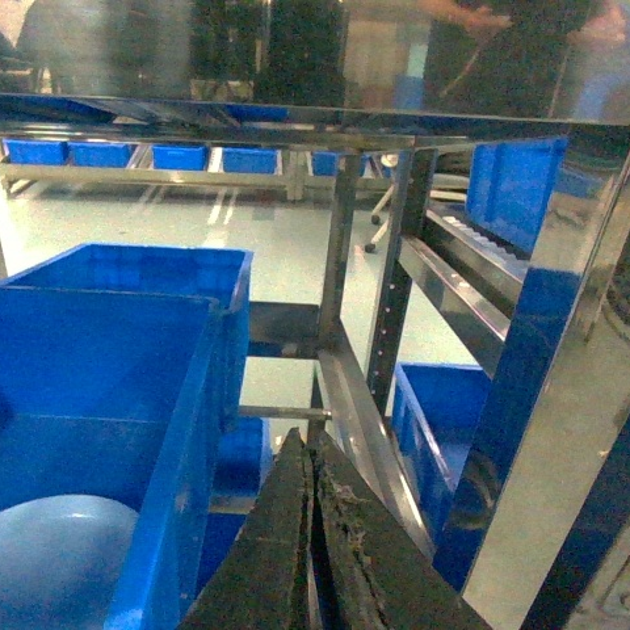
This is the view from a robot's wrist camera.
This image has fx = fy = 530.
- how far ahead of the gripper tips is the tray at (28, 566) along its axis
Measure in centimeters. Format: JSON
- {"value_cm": 19.2}
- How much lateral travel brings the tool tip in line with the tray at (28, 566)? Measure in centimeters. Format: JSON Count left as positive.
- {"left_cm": 20.0}
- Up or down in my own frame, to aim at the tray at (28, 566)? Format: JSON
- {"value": "down"}
